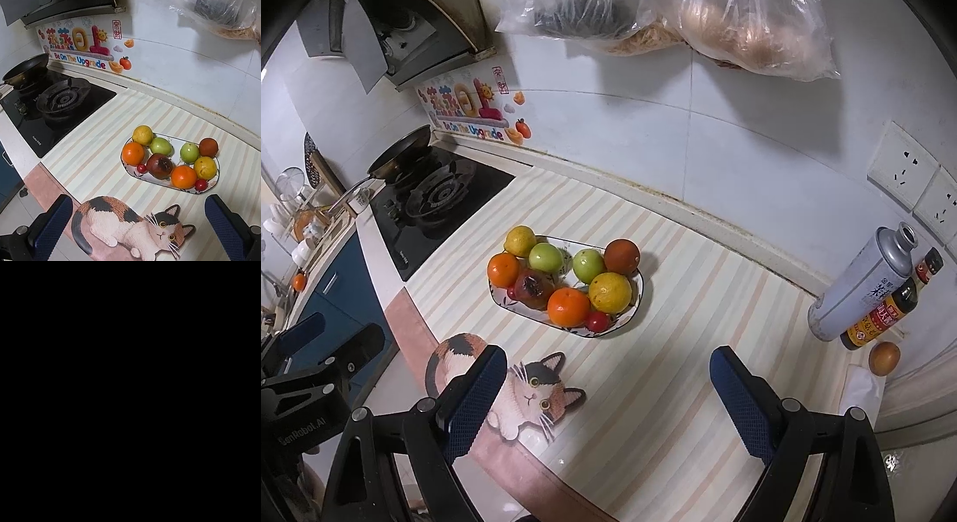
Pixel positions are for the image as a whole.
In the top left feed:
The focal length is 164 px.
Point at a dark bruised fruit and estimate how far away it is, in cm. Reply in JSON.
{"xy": [159, 165], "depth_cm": 38.0}
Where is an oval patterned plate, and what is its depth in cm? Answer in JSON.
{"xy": [214, 183], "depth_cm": 38.6}
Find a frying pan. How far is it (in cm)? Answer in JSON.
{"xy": [26, 71], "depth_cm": 61.1}
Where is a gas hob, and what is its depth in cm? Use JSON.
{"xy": [57, 115], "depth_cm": 58.5}
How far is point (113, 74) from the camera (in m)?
0.686
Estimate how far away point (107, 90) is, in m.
0.674
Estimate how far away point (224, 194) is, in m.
0.393
